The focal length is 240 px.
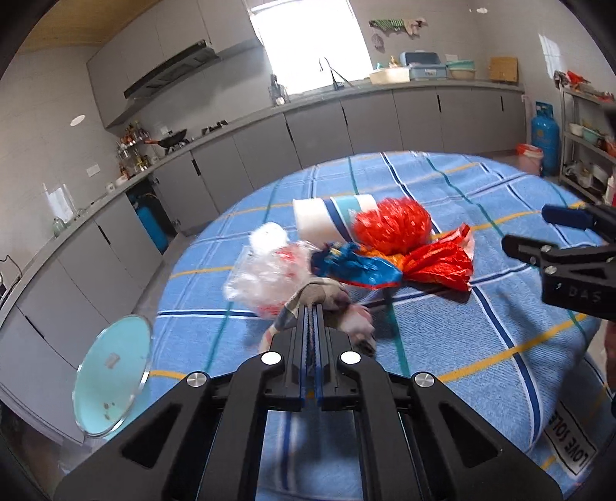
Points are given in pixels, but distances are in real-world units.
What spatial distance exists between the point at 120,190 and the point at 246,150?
1.027m

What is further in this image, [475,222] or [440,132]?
[440,132]

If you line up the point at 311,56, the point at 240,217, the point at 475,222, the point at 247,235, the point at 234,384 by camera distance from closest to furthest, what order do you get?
the point at 234,384, the point at 475,222, the point at 247,235, the point at 240,217, the point at 311,56

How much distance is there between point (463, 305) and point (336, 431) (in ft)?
0.436

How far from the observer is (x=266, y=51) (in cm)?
163.1

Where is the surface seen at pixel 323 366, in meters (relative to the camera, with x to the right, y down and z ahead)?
(0.005, 0.041, 0.076)

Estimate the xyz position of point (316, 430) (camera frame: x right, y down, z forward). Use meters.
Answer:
(0.005, 0.108, 0.114)

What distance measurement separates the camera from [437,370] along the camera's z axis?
4.88 inches

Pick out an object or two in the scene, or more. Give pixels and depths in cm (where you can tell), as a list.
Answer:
- crumpled red plastic bag (391, 225): 20.5 cm
- metal shelf (589, 146)
- light blue round lid (111, 374)
- tipped white paper cup (327, 219): 23.5 cm

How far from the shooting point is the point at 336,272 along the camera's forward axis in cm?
15.3

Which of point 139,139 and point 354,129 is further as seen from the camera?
point 139,139

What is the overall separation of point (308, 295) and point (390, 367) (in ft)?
0.263

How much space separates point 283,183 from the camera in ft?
1.612

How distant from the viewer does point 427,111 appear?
1517 millimetres

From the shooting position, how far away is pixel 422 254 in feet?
0.625

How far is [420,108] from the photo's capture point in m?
1.506

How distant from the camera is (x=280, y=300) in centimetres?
17.8

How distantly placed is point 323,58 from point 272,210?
6.433 ft
